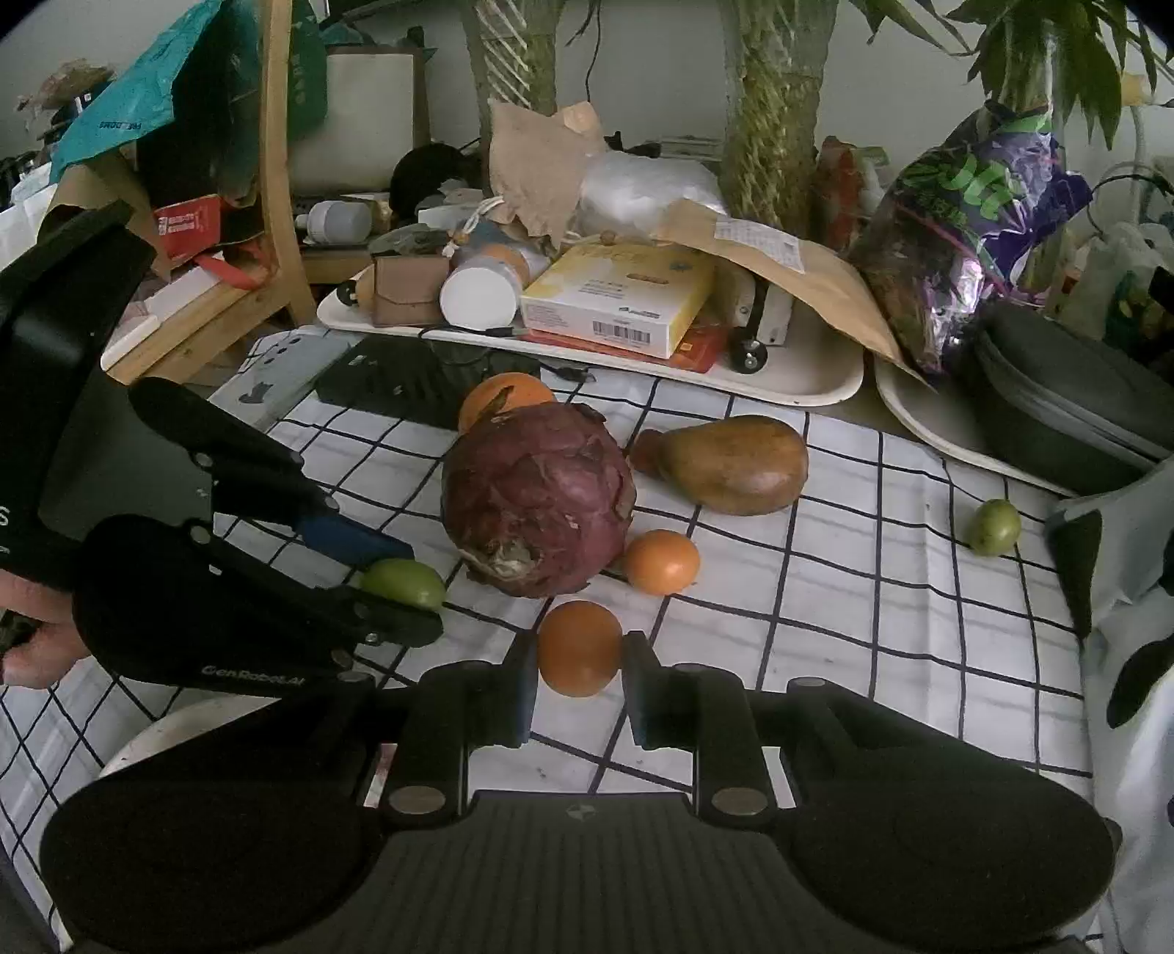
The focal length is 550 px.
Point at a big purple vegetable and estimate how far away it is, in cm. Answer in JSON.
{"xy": [540, 492], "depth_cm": 18.8}
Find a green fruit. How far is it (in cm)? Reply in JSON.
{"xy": [405, 581], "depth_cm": 21.4}
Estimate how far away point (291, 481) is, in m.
0.196
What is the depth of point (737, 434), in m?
0.248
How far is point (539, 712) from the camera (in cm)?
19.8
